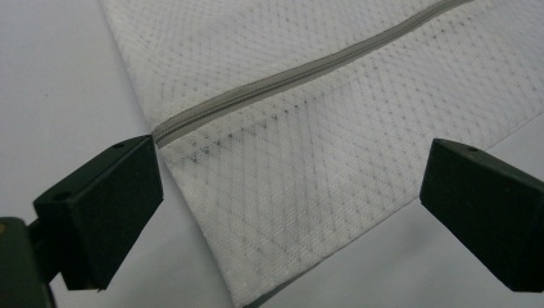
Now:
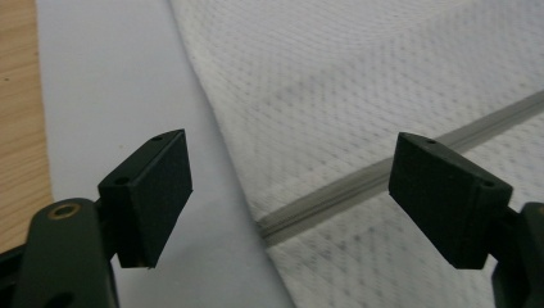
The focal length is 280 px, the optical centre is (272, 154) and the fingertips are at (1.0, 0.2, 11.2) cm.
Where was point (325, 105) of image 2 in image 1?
[219, 48]
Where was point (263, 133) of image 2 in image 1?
[162, 69]
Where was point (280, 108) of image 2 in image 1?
[181, 53]
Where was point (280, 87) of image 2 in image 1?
[182, 37]
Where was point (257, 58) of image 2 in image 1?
[167, 18]
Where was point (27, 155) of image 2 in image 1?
out of view
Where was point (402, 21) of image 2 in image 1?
out of view
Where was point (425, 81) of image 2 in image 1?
[302, 23]
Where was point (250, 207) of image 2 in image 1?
[148, 122]
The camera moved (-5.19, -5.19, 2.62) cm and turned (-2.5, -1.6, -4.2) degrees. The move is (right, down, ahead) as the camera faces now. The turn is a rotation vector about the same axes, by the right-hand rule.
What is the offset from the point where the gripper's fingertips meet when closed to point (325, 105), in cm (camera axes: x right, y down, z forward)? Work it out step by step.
Match in image 1: (219, 48)
Lens distortion: small
Corrected for the turn = (219, 48) rotated by (2.5, 1.6, 4.2) degrees = (235, 31)
Parallax in x = 235 − 325 = -90 px
Pixels from centre = 235 − 272 = -37 px
Depth = (focal length × move right − pixels from centre × move ahead) ÷ parallax = (280 × (-5.19) − (-37) × 2.62) ÷ (-90) = (-1453.2 − (-96.94)) ÷ (-90) = -1356.26 ÷ (-90) = 15.1 cm
Right of the camera = (x − centre x) × depth ÷ focal length = (325 − 272) × 15.1 ÷ 280 = 2.9 cm
Down from the camera = (y − centre y) × depth ÷ focal length = (105 − 154) × 15.1 ÷ 280 = -2.6 cm
Offset = (right, down, depth) − fingertips = (2.9, -2.6, 15.1) − (1.0, 0.2, 11.2) = (1.9, -2.8, 3.9) cm
Between the fingers? no
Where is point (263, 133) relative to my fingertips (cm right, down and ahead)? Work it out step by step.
Match in image 1: (162, 69)
Lens distortion: small
Corrected for the turn = (162, 69) rotated by (2.5, 1.6, 4.2) degrees = (176, 49)
Parallax in x = 176 − 263 = -87 px
Pixels from centre = 176 − 272 = -96 px
Depth = (focal length × move right − pixels from centre × move ahead) ÷ parallax = (280 × (-5.19) − (-96) × 2.62) ÷ (-87) = (-1453.2 − (-251.52)) ÷ (-87) = -1201.68 ÷ (-87) = 13.8 cm
Right of the camera = (x − centre x) × depth ÷ focal length = (263 − 272) × 13.8 ÷ 280 = -0.4 cm
Down from the camera = (y − centre y) × depth ÷ focal length = (133 − 154) × 13.8 ÷ 280 = -1.0 cm
Offset = (right, down, depth) − fingertips = (-0.4, -1.0, 13.8) − (1.0, 0.2, 11.2) = (-1.4, -1.2, 2.6) cm
Between the fingers? no
